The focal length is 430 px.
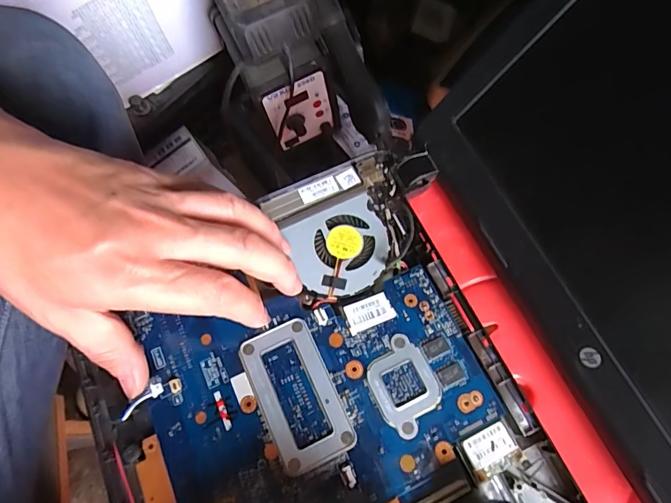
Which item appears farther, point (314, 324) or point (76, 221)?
point (314, 324)

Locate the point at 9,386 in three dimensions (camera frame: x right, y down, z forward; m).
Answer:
(-0.242, 0.100, 0.319)

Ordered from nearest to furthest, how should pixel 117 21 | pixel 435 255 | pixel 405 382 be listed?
pixel 405 382 → pixel 435 255 → pixel 117 21

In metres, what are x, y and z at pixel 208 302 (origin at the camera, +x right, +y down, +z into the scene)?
(-0.061, 0.024, 0.205)

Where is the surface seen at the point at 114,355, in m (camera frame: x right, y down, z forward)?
(-0.113, 0.053, 0.220)

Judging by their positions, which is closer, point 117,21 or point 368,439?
point 368,439

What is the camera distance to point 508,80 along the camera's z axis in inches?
17.85

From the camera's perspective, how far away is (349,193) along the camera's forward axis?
0.281 metres

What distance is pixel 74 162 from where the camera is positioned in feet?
0.648

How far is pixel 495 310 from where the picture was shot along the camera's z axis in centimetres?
27.1

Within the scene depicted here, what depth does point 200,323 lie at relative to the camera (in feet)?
0.838

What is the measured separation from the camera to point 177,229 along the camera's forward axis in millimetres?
202

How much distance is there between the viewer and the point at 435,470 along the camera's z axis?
22.9 cm

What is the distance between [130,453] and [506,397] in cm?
20.7

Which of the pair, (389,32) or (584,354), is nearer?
(584,354)

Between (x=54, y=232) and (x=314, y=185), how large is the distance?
5.97 inches

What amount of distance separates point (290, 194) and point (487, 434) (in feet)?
0.603

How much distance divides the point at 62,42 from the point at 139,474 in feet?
0.959

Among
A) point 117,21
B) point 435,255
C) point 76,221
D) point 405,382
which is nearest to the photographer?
point 76,221

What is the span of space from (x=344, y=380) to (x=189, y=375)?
8.8 centimetres

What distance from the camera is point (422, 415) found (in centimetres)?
23.8

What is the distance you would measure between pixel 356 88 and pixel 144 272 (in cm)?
42.5

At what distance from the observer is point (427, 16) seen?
2.360 ft
